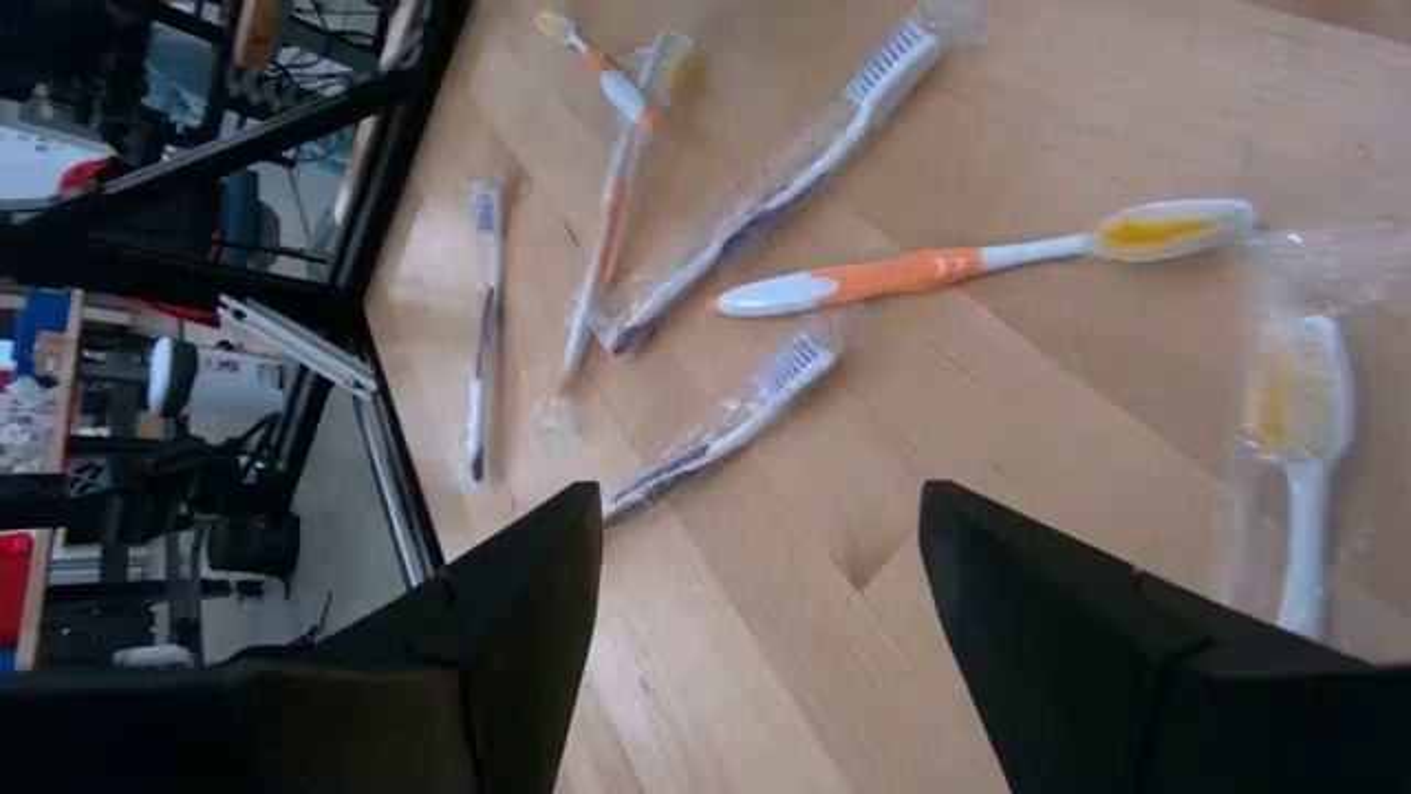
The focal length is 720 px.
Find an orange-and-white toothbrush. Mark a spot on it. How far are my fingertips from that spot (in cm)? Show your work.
Where the fingertips would meet: pixel (772, 514), depth: about 10.9 cm
Orange-and-white toothbrush: pixel (1162, 230), depth: about 16.5 cm
Ahead = object depth - fingertip depth = 16.5 - 10.9 = 5.6 cm
Right of the fingertips: about 9.7 cm
Down from the fingertips: about -5.6 cm
Distance = sqrt(ahead^2 + right^2 + down^2) = sqrt(5.6^2 + 9.7^2 + (-5.6)^2) = 12.5 cm
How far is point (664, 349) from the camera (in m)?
0.318
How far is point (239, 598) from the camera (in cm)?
376.4
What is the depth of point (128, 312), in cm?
432.1
